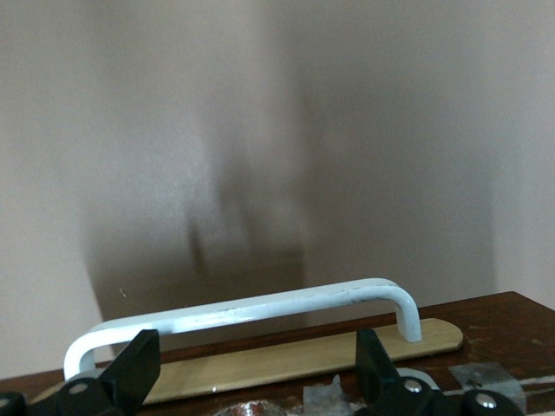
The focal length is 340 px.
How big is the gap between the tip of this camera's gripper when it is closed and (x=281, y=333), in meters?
0.044

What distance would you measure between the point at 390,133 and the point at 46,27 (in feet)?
0.911

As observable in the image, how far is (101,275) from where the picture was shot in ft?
0.942

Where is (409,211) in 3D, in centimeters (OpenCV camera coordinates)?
(11.3, 0.0, 29.2)

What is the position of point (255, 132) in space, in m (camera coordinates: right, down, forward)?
(-0.020, -0.064, 0.272)

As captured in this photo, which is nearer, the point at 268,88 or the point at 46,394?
the point at 46,394

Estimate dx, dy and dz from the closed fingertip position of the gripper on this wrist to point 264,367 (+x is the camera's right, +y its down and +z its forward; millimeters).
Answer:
(2, 15, 1)

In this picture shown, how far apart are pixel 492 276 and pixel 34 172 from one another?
40.7cm

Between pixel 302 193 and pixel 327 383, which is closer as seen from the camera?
pixel 327 383

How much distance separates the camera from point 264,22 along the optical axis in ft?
0.844

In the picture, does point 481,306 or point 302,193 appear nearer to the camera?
point 481,306

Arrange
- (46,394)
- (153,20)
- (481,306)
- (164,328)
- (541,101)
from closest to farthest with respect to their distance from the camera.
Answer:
1. (164,328)
2. (46,394)
3. (481,306)
4. (153,20)
5. (541,101)

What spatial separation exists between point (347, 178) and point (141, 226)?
0.177 meters

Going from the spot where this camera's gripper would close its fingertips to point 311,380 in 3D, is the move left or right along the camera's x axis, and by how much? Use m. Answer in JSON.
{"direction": "right", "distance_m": 0.025}

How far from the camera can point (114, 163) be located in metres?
0.270

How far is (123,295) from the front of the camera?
29.2cm

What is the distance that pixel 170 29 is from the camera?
0.834ft

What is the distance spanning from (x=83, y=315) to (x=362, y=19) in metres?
0.340

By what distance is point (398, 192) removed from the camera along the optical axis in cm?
28.9

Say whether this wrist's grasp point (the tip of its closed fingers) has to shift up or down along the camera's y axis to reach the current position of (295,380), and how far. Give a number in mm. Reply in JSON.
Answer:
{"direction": "down", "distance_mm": 19}

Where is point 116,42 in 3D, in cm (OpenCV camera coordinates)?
(-12.5, -12.9, 25.4)

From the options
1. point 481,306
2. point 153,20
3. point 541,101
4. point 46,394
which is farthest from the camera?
point 541,101

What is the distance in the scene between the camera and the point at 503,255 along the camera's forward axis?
11.99 inches

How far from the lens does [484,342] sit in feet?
0.584

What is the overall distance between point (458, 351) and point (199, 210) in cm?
20.7

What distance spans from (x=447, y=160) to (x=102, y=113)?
11.24 inches

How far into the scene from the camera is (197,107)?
26.6 centimetres
